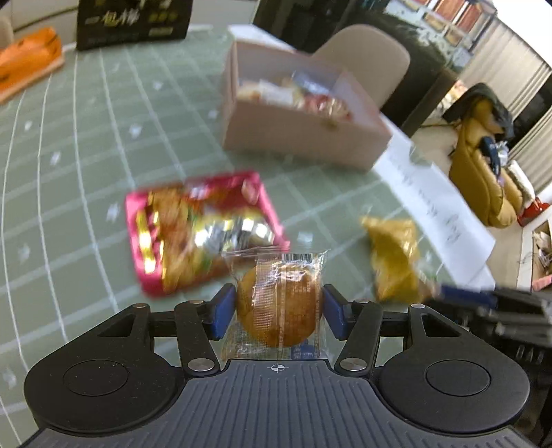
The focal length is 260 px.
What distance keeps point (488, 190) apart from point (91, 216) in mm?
1869

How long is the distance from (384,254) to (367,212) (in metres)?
0.065

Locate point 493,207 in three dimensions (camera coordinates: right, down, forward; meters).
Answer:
(1.391, -0.130, 1.215)

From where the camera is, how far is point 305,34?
1.691 metres

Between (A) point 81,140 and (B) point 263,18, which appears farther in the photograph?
(B) point 263,18

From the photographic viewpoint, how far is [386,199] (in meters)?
0.319

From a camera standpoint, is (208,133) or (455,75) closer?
(208,133)

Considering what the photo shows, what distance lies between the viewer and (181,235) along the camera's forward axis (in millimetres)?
191

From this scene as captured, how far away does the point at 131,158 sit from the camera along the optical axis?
22.6 centimetres

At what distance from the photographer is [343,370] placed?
2.31 inches

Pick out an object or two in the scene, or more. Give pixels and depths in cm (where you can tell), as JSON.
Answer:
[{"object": "pink open box", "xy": [304, 134], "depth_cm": 27.1}, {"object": "clear wrapper", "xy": [279, 307]}, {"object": "yellow snack pack", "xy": [393, 255], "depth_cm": 23.7}, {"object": "red snack pack", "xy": [204, 227], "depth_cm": 19.8}]

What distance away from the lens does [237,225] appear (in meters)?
0.205

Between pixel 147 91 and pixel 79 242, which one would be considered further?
pixel 147 91

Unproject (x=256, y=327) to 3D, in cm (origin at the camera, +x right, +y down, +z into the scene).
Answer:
(-0.9, 4.8, 11.7)

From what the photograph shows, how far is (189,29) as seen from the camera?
439mm

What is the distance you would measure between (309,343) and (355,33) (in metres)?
1.179

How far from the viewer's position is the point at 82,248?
16.7 cm
